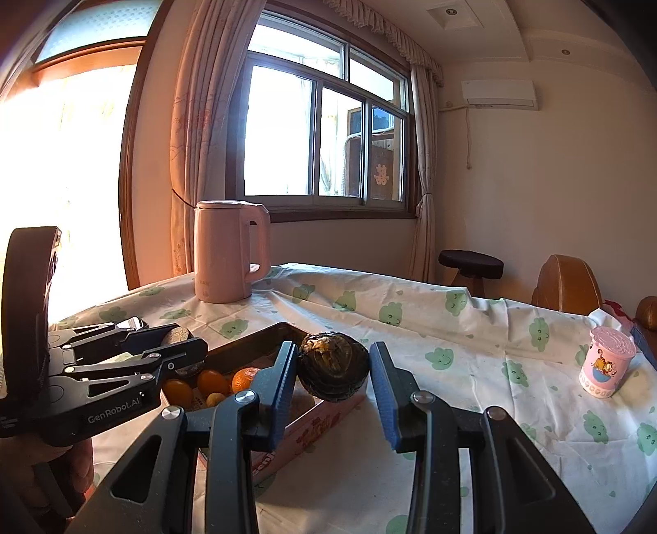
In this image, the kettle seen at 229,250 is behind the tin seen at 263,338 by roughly 16.3 cm.
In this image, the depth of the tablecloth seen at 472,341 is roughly 36.4 cm.
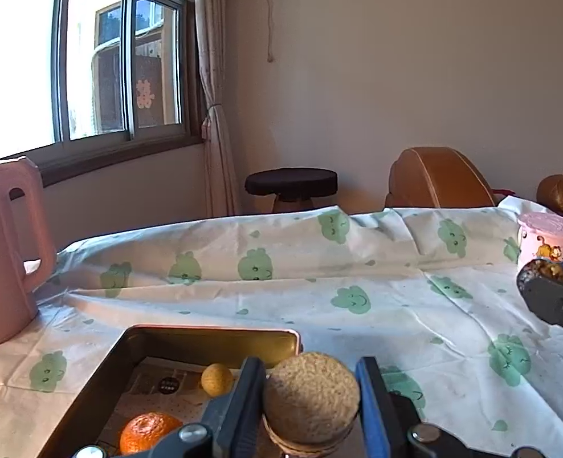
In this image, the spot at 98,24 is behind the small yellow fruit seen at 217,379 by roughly 116.3 cm.
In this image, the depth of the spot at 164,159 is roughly 191.5 cm.
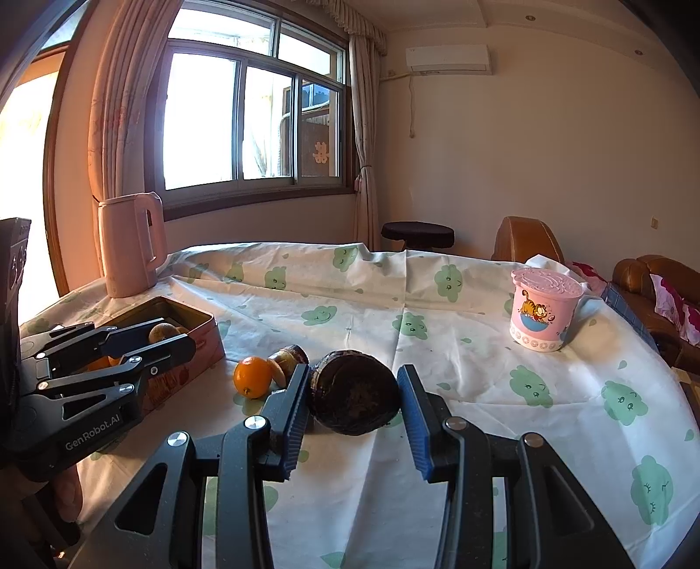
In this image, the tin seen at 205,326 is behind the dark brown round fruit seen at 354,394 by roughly 14.4 cm.
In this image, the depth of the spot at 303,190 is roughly 178.6 cm.
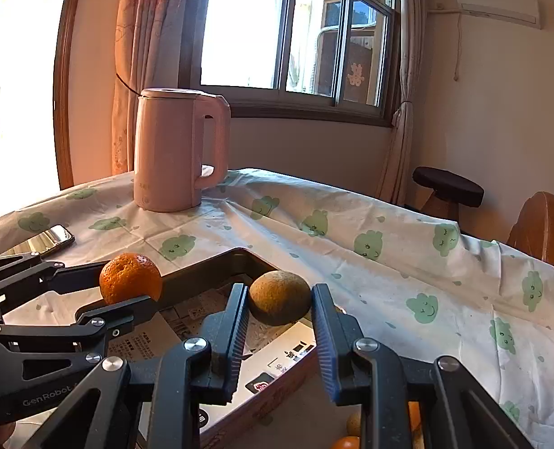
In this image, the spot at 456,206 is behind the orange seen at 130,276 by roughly 160.7 cm.
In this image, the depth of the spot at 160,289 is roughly 17.3 cm.
